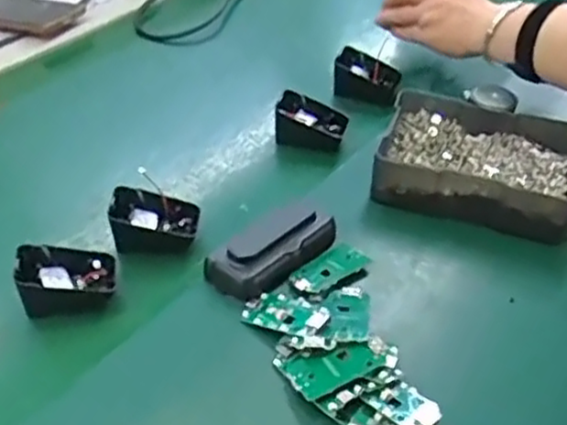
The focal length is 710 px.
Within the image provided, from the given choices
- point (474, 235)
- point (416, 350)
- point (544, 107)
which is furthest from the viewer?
point (544, 107)

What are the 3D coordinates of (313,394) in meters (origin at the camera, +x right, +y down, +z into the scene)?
(0.019, 0.112, 0.430)

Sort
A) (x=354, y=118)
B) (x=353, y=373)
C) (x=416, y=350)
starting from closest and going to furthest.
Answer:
(x=353, y=373) → (x=416, y=350) → (x=354, y=118)

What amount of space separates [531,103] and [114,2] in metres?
0.551

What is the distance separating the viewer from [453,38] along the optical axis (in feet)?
2.366

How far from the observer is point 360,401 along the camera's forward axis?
43.3 centimetres

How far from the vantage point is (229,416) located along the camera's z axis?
424mm

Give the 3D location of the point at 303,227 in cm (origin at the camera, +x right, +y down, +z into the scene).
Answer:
(1.5, 1.2, 54.3)

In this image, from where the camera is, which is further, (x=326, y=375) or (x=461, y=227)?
(x=461, y=227)

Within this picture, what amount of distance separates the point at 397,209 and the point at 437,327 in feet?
0.393

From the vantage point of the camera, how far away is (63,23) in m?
0.864

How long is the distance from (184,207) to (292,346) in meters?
0.163

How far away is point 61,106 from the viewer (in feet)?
2.734

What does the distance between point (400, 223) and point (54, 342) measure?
28.7 centimetres

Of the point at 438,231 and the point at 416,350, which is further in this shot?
the point at 438,231

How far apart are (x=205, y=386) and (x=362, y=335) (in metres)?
0.106

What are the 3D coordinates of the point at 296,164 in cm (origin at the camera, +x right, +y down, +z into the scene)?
(1.2, -4.5, 66.8)

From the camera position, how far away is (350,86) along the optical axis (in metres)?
0.751

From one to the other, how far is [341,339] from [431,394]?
0.308 feet

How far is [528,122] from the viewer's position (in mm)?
632

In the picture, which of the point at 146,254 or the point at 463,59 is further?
the point at 463,59

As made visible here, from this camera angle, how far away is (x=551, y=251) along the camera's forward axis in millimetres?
567

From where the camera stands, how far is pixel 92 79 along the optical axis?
822 mm
